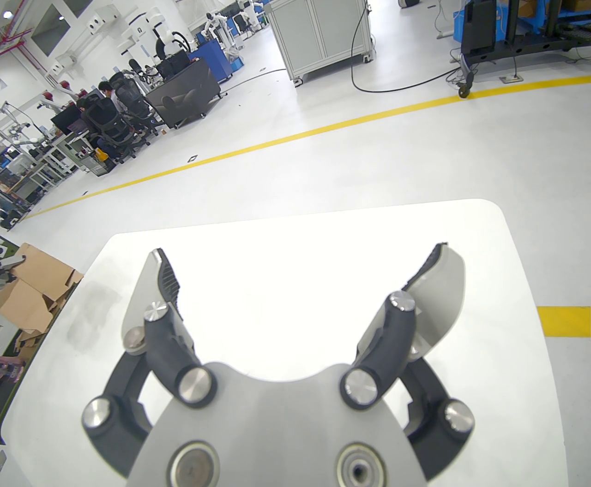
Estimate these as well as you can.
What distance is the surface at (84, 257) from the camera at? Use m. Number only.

1.93

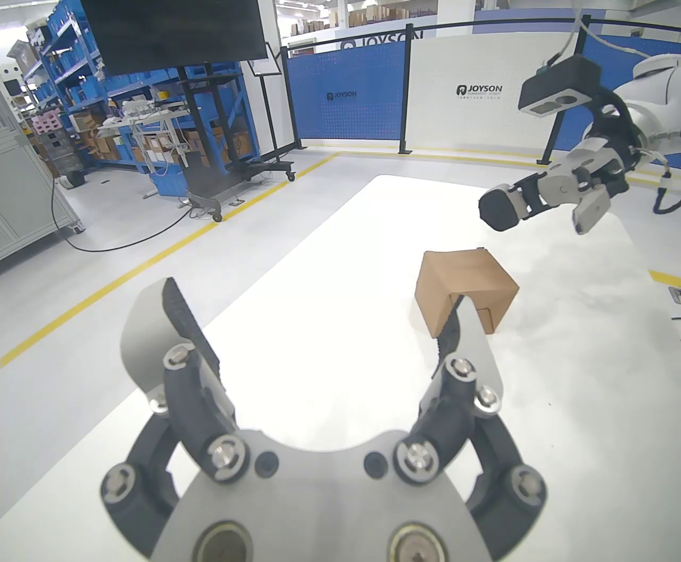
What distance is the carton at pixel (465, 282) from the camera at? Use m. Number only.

0.28

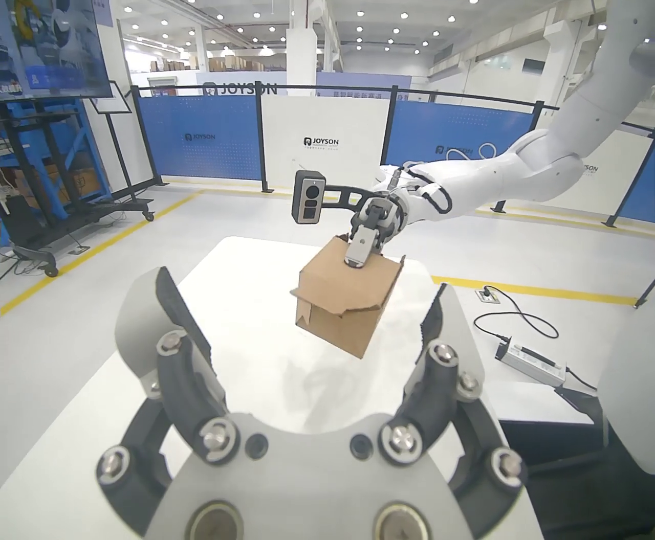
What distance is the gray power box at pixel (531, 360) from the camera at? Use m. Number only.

1.06

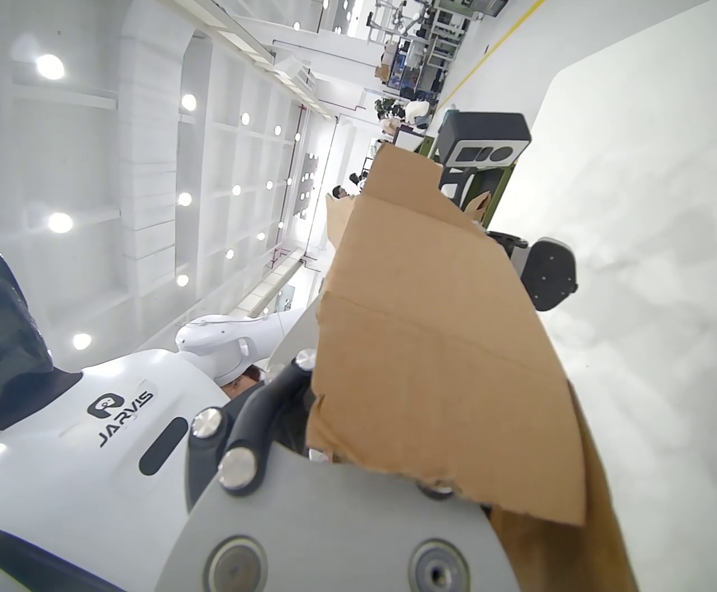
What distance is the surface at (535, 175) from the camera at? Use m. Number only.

0.48

